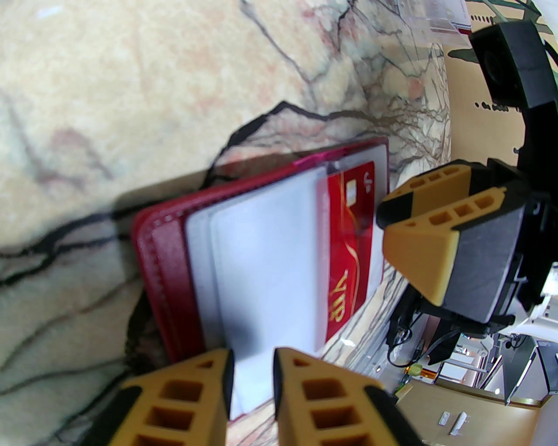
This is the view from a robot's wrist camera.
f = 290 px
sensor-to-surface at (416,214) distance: 14.1 cm
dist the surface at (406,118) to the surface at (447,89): 34.4 cm
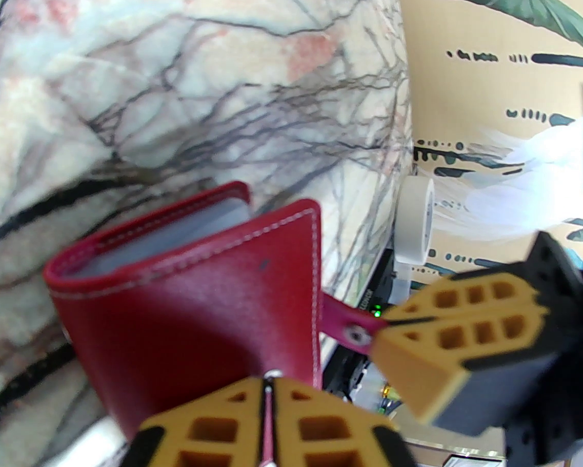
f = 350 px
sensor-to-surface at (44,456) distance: 6.0 cm
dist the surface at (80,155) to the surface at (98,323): 4.0 cm
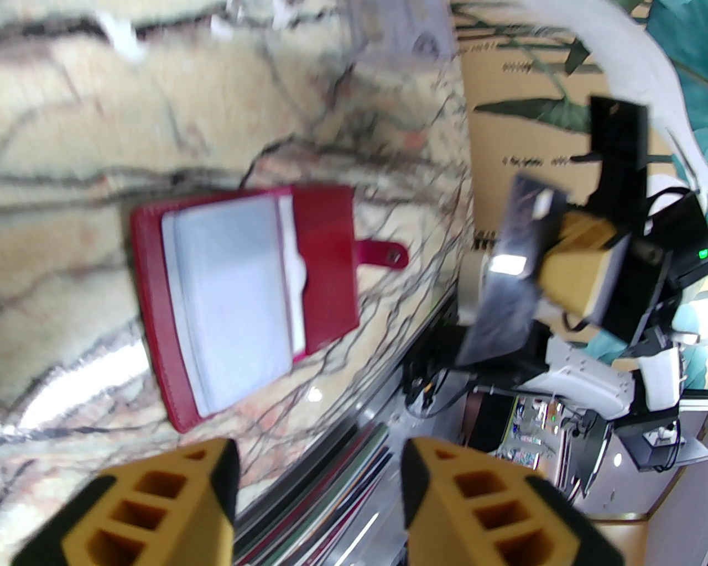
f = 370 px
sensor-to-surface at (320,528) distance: 20.5 cm
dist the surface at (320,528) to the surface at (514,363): 28.6 cm
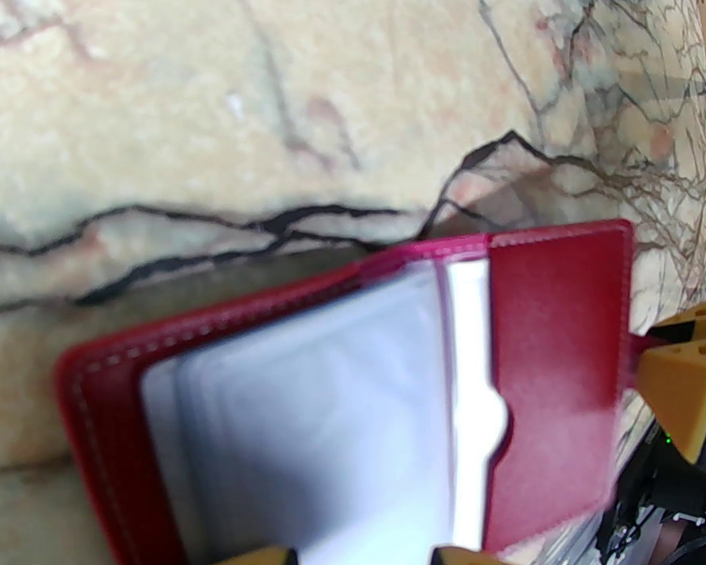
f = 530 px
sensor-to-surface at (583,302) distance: 14.2 cm
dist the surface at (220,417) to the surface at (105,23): 6.2 cm
